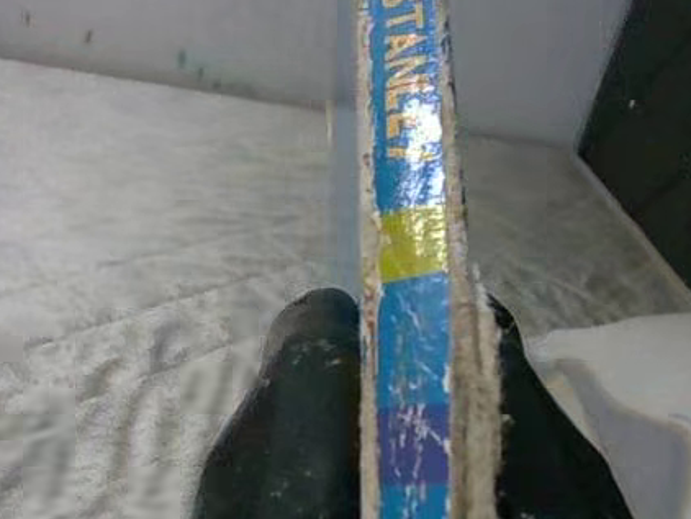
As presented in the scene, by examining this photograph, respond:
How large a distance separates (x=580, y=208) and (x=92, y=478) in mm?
897

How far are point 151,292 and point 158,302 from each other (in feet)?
0.064

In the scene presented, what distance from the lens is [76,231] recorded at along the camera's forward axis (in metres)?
0.815

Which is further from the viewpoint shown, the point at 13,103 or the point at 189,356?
the point at 13,103

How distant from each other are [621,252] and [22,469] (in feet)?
2.817

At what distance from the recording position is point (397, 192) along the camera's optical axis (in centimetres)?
6.8

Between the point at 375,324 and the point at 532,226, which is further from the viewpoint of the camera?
the point at 532,226

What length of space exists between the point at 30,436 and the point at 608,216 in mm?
934

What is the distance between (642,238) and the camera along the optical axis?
106.2 centimetres

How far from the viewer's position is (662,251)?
102.2cm

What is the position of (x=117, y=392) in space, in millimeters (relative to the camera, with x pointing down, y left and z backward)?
(122, 209, -602)

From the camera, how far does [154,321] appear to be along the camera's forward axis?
0.697 metres

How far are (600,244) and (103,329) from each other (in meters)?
0.736

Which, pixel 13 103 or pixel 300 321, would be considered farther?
pixel 13 103

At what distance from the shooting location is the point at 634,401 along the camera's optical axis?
56.6 cm

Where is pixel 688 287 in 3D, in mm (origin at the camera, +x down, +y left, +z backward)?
(41, -492, -948)

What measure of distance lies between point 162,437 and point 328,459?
1.778ft

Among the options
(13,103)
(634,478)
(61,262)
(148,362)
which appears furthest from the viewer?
(13,103)

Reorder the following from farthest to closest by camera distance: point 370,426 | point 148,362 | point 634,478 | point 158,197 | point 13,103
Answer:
point 13,103, point 158,197, point 148,362, point 634,478, point 370,426

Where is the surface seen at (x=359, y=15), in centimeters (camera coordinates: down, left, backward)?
(-3.0, -0.2, -8.2)

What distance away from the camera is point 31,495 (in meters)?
0.497

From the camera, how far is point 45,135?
3.379 ft

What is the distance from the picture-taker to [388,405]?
6.2 centimetres
